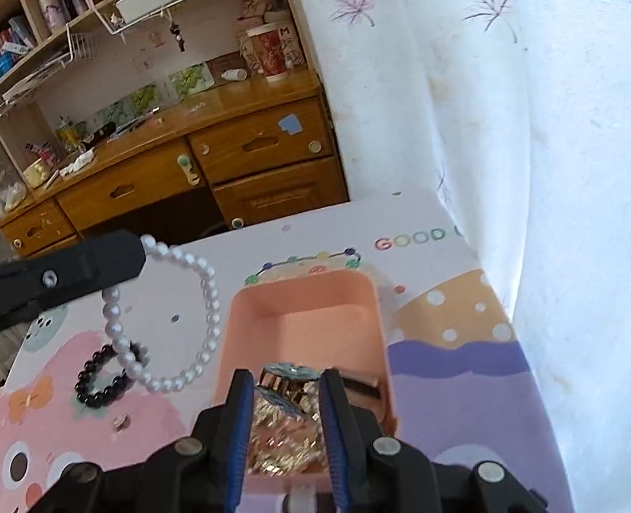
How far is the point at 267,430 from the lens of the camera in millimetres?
243

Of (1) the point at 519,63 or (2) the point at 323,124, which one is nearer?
(1) the point at 519,63

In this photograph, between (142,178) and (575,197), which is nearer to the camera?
(575,197)

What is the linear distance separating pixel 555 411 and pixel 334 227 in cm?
31.8

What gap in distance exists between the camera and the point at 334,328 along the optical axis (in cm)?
31.5

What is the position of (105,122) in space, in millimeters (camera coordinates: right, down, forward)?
(-872, -597, 1217)

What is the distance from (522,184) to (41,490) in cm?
57.4

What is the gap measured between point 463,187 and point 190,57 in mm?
1208

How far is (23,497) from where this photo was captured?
0.696ft

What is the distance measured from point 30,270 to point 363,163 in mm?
479

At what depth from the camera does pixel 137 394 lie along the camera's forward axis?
0.302 meters

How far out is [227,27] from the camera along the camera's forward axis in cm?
103.8

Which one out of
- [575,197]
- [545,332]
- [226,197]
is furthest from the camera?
[226,197]

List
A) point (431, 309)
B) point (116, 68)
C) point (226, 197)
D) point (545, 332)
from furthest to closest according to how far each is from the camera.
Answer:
point (116, 68) > point (226, 197) > point (431, 309) > point (545, 332)

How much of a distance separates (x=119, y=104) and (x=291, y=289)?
133.2 cm

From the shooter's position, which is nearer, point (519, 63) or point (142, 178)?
point (519, 63)

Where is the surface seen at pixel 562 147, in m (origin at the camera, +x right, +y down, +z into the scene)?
(0.115, -0.053, 0.127)

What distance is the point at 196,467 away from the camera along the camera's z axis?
0.065 metres

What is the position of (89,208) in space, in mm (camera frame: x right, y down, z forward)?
(-671, -159, 886)

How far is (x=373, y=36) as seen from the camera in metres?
0.383

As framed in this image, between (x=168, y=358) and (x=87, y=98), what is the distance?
4.474ft

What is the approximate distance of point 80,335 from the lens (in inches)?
15.55

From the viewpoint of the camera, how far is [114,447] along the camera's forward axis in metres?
0.258
